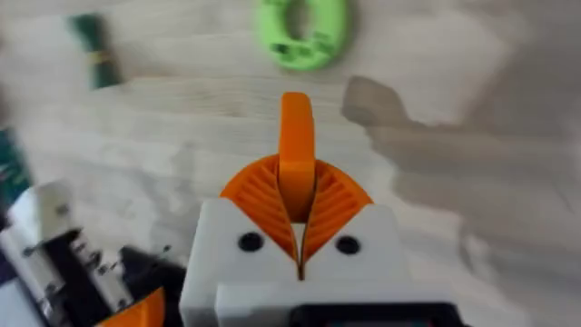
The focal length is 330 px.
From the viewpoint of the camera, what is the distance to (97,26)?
44.6 cm

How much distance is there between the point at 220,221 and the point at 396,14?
0.759ft

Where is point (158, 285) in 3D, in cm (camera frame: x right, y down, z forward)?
(-20.0, 18.6, 48.7)

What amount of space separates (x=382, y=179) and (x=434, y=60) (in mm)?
114

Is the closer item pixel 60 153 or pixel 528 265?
pixel 528 265

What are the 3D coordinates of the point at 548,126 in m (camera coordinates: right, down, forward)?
(0.189, -0.024, 0.247)

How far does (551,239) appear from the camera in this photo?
0.260 m

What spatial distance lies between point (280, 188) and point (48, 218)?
0.249 meters

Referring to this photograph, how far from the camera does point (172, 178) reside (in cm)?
46.2

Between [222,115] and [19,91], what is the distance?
0.471m

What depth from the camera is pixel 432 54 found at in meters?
0.274

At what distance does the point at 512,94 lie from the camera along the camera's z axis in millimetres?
254

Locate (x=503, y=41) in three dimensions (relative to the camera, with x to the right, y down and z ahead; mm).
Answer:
(157, -88, 250)

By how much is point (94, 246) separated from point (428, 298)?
0.660 metres

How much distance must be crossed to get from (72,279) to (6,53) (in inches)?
20.15

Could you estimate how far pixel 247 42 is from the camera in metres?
0.353

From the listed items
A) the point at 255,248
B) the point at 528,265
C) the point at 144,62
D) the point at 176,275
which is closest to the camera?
the point at 255,248

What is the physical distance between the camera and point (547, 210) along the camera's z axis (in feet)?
0.844

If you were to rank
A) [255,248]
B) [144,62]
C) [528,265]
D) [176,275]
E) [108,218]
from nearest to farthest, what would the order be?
1. [255,248]
2. [528,265]
3. [144,62]
4. [176,275]
5. [108,218]

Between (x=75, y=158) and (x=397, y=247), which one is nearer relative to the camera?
(x=397, y=247)

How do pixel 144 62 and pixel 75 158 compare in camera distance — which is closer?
pixel 144 62

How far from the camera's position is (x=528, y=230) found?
0.266 m

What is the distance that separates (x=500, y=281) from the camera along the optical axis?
0.283 m
